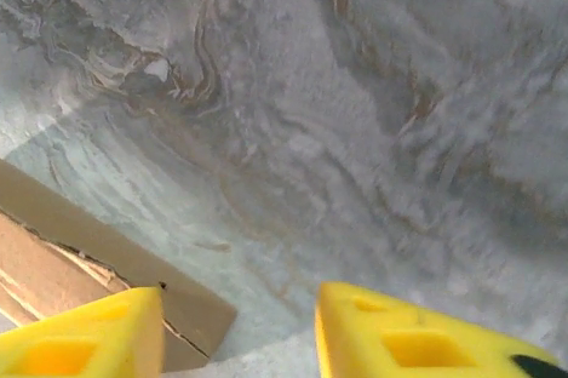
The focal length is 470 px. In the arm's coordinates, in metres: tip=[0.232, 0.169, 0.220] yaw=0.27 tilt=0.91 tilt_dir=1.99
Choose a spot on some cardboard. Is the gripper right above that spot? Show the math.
Cardboard: at (41, 258)
Spot straight below the gripper: (306, 343)
Offset right in the picture ≈ -0.080 m
Offset up in the picture ≈ 0.023 m
Picture right, in the arm's axes = (cos(yaw), sin(yaw)) = (cos(0.27), sin(0.27)) = (0.964, 0.267)
Picture up, in the arm's axes = (-sin(yaw), cos(yaw)) = (-0.267, 0.964)
Move = offset right × picture right + offset up × picture up = -0.080 × (0.964, 0.267) + 0.023 × (-0.267, 0.964) = (-0.083, 0.001) m
Target = tip + move = (0.232, 0.169) + (-0.083, 0.001) = (0.149, 0.170) m
Length of the move = √((-0.083)² + 0.001²) = 0.083 m
Lined up (within 0.02 m)? 0.083 ≥ 0.02, so no
